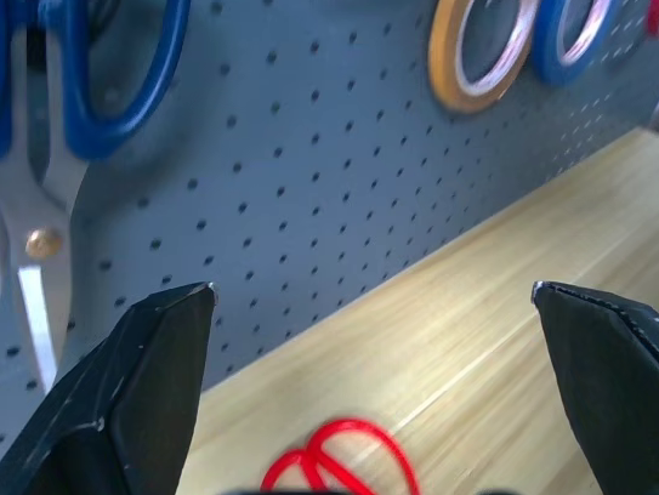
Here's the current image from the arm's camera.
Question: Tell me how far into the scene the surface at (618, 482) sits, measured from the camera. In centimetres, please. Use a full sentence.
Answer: The surface at (618, 482) is at a depth of 7.5cm.

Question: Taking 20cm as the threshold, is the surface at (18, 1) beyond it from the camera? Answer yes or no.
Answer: no

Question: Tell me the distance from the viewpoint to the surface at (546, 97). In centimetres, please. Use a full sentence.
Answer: The surface at (546, 97) lies at roughly 39.0cm from the camera.

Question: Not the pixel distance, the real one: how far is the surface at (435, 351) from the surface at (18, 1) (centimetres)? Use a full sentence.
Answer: The surface at (18, 1) lies at a distance from the surface at (435, 351) of about 30.3cm.

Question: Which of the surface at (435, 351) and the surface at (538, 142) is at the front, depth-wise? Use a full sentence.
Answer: The surface at (435, 351) and the surface at (538, 142) differ in depth, and the closer of them is the surface at (435, 351).

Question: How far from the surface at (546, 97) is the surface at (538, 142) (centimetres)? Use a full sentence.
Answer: Between the surface at (538, 142) and the surface at (546, 97), the distance is 4.5cm.

